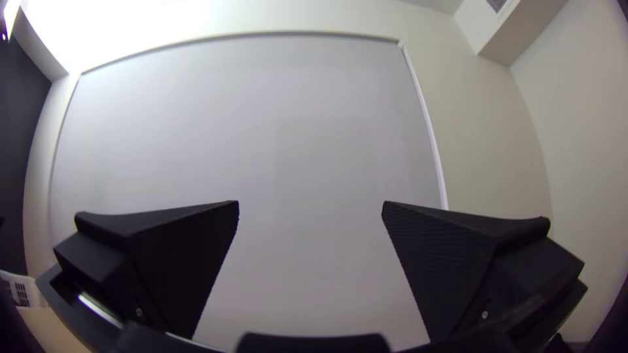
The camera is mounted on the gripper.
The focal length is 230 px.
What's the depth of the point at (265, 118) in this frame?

Around 75.9 centimetres.

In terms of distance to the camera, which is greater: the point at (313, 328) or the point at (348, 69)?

The point at (348, 69).

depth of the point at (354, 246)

Around 64.3 centimetres.

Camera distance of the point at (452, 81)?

Around 90.4 centimetres.

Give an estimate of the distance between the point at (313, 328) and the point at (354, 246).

Around 30.8 centimetres.

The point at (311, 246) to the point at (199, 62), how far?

Around 84.3 centimetres.

